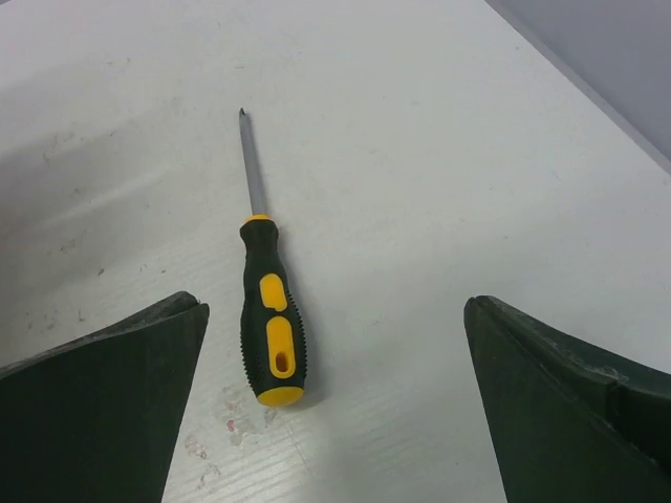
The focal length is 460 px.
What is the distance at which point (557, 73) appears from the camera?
10.95 inches

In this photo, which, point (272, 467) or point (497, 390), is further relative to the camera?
point (272, 467)

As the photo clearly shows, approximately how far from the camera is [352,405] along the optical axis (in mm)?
210

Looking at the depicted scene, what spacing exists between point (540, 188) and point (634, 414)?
19.8 cm

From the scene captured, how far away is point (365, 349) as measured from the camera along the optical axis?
0.221 metres

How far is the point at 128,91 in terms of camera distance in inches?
13.74

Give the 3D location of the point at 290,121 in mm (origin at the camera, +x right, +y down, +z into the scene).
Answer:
(-29, -86, 301)

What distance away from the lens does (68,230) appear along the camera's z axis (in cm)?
29.5

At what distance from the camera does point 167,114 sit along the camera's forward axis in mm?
328

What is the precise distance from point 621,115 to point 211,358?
29.3 centimetres

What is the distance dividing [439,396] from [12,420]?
0.171 metres

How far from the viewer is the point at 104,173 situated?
12.30 inches

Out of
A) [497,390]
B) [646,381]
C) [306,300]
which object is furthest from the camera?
[306,300]

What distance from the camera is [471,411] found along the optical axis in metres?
0.199

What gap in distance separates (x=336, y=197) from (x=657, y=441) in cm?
21.7

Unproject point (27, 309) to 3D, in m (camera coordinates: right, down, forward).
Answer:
(-0.183, 0.035, 0.271)

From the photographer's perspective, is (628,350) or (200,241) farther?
(200,241)

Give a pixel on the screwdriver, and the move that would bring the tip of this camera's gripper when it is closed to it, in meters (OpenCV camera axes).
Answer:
(269, 314), offset (-0.029, 0.011, 0.058)
